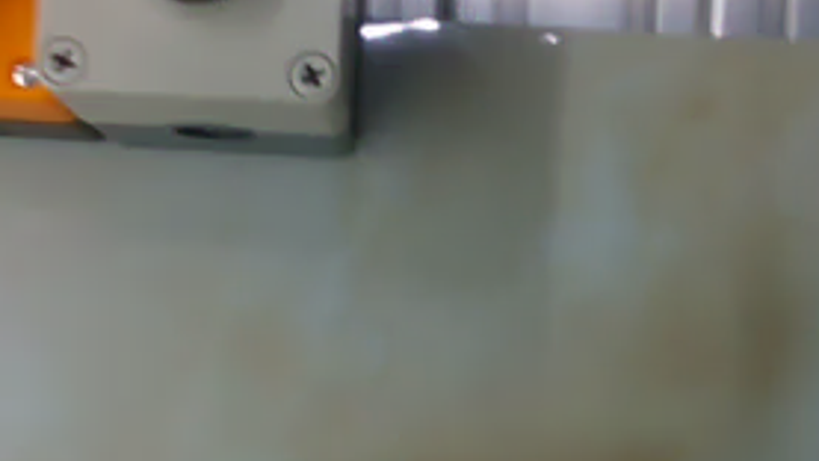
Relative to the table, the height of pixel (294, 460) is 0.0 cm.
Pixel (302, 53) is 8.3 cm above the table.
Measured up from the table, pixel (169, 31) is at 8.3 cm.
